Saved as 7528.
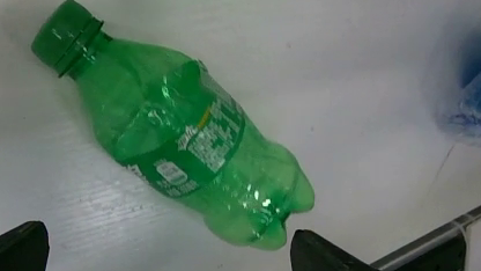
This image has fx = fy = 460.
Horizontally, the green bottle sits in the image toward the left.
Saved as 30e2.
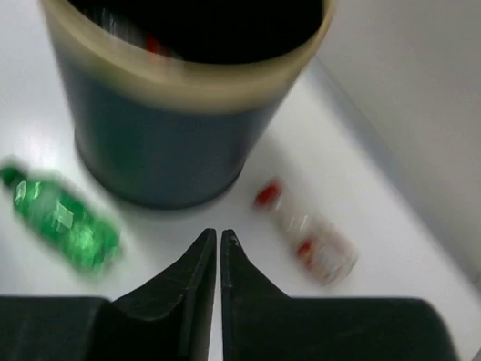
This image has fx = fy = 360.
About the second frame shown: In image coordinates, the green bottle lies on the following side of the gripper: left.
